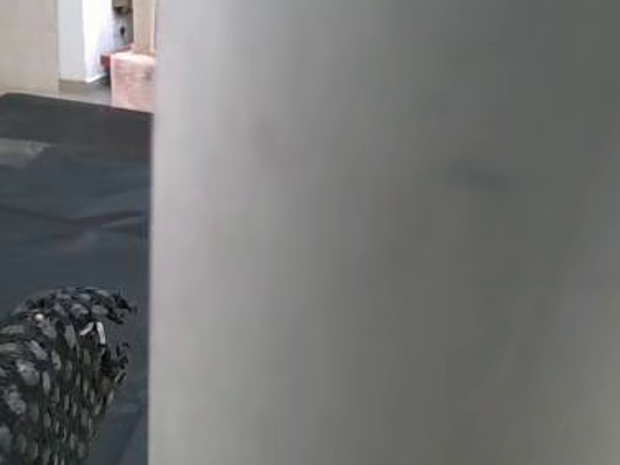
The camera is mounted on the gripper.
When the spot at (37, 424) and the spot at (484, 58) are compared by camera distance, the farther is the spot at (37, 424).
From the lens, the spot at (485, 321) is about 0.047 m away.
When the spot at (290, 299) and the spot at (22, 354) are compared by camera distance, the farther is the spot at (22, 354).
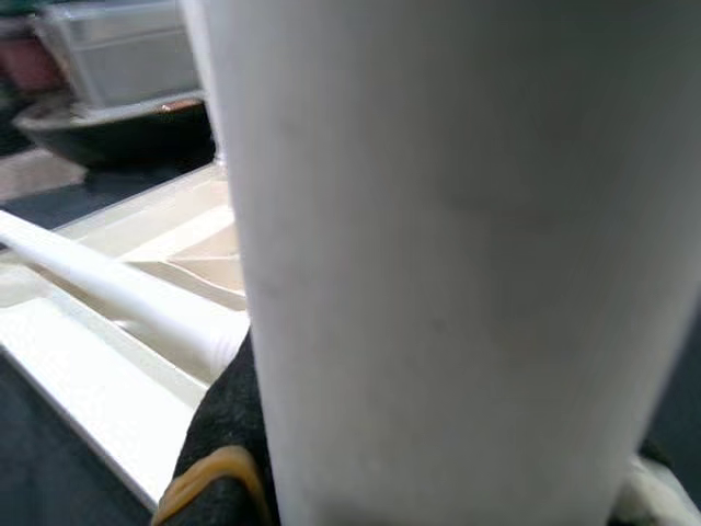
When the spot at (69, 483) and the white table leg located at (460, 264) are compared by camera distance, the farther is the spot at (69, 483).
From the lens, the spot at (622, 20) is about 0.037 m away.
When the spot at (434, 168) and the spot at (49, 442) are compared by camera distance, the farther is the spot at (49, 442).
